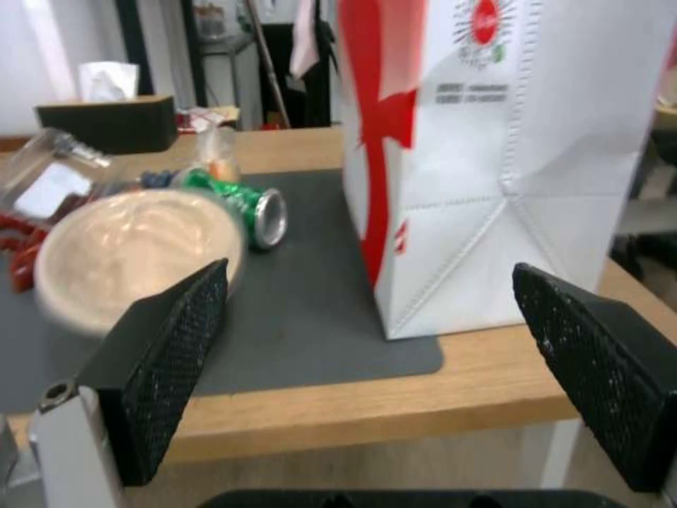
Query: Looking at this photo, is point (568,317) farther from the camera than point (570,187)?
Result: No
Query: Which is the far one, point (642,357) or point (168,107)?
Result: point (168,107)
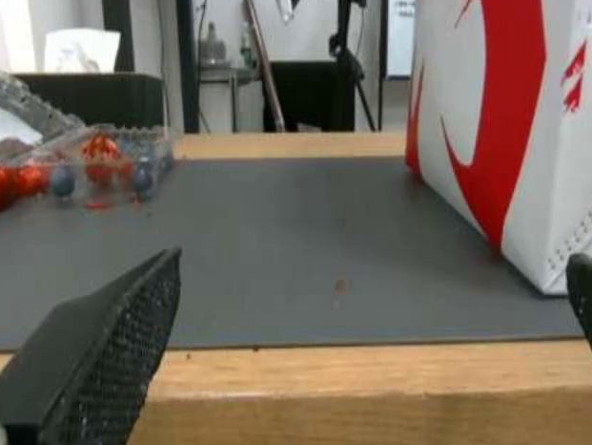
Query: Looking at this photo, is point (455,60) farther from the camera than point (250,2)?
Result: No
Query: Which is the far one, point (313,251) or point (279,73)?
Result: point (279,73)
